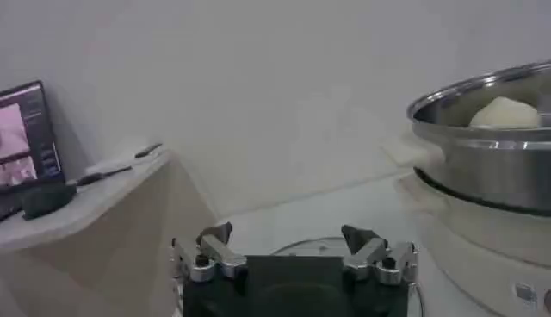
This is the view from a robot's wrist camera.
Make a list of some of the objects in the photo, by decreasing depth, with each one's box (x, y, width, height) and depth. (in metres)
black laptop: [0, 81, 65, 140], 0.668 m
black computer mouse: [22, 183, 55, 37], 0.472 m
white steamed bun: [469, 96, 72, 32], 0.356 m
white electric steamer pot: [383, 63, 168, 254], 0.266 m

